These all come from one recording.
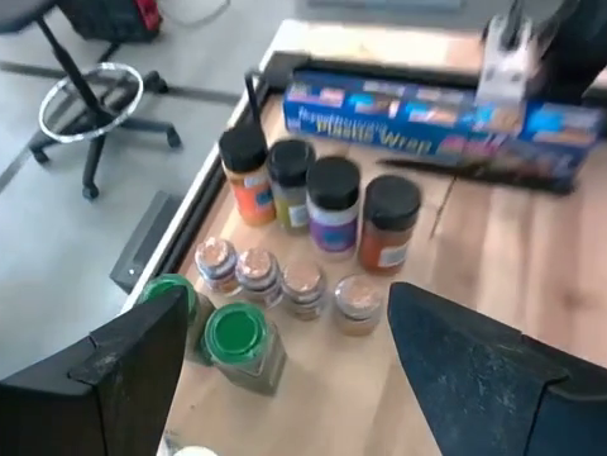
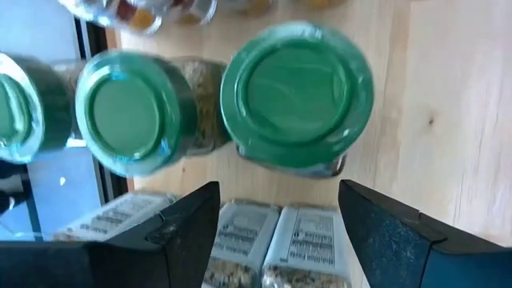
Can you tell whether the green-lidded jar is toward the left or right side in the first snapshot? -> left
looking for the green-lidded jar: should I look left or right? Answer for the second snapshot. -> left
